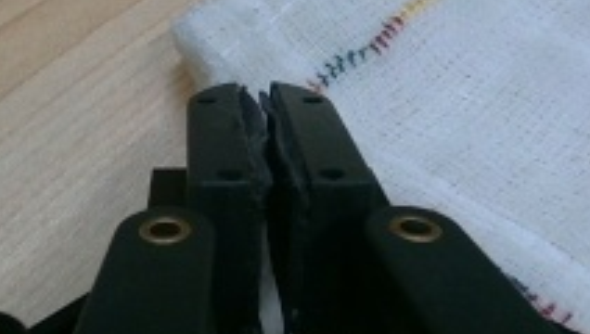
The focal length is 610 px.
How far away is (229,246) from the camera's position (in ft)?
0.263

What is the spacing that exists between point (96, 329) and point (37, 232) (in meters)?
0.052

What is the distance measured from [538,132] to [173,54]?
0.232 ft

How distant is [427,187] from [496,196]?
0.013 meters

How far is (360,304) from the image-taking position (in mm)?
81

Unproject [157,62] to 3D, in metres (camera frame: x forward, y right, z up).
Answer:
(0.120, -0.028, 0.021)

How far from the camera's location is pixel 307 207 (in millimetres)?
79

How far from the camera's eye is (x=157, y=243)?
0.069m

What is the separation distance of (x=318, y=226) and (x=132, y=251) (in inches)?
0.96

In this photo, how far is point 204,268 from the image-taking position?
66 mm

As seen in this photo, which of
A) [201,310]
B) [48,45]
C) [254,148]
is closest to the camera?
[201,310]

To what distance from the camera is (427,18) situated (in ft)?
0.418

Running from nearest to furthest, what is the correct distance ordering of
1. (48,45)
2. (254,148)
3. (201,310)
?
(201,310), (254,148), (48,45)

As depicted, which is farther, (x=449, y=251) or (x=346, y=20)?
(x=346, y=20)

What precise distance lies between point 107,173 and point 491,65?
7.8cm

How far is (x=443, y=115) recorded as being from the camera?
11.6 cm

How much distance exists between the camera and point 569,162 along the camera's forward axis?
116 mm

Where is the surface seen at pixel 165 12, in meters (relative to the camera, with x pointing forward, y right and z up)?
(0.126, -0.028, 0.033)

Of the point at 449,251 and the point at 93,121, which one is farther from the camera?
the point at 93,121

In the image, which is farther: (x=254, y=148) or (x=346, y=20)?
(x=346, y=20)

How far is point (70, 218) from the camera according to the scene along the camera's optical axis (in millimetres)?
104

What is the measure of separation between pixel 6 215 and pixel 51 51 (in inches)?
1.39

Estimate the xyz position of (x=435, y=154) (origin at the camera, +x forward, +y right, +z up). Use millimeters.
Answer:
(111, 24, 2)
